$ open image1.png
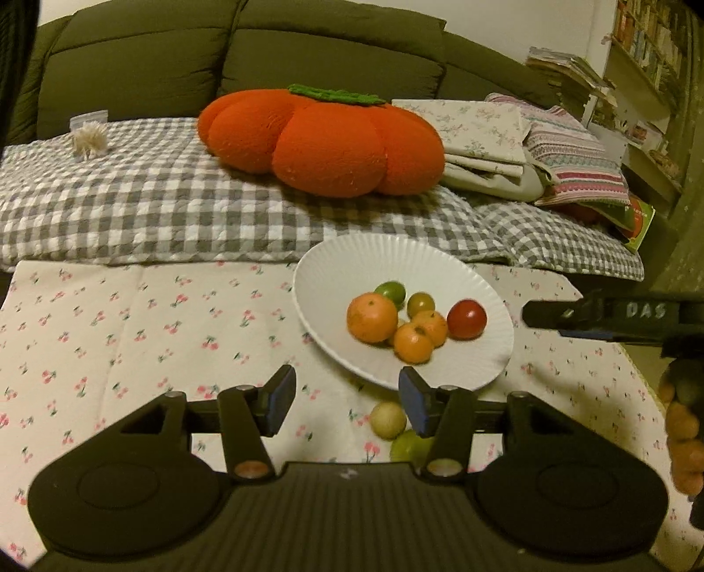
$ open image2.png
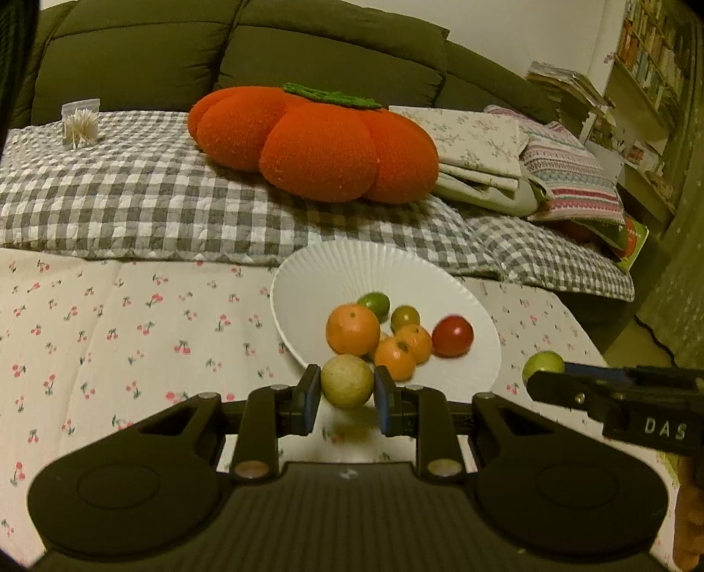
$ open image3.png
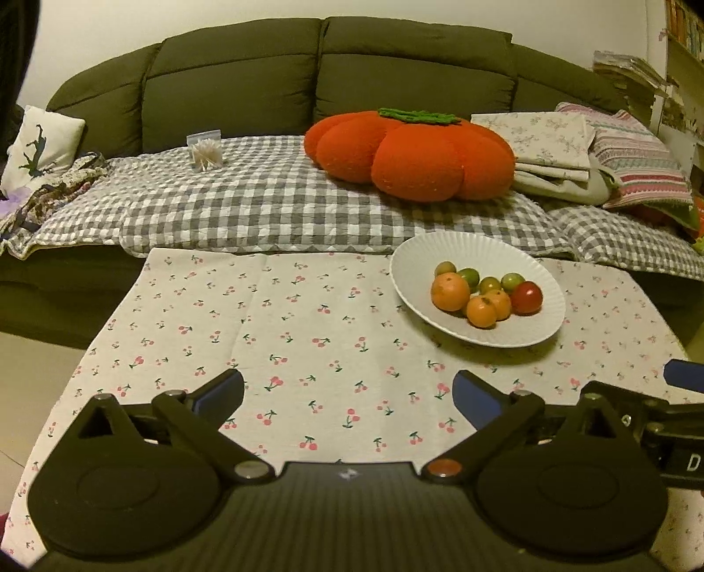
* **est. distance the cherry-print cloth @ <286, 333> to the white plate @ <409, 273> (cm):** 15.0
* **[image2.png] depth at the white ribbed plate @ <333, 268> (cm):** 32.2
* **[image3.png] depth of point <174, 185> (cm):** 47.8
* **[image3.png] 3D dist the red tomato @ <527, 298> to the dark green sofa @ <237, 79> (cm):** 91.1
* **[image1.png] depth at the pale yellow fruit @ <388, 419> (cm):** 21.3
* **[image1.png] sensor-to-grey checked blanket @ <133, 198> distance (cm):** 29.7
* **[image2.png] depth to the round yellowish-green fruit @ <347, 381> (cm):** 14.3
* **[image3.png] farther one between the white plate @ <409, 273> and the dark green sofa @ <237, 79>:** dark green sofa
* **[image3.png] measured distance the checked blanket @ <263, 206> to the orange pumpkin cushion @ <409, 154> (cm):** 21.0
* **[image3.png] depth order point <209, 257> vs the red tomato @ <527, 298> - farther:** point <209, 257>
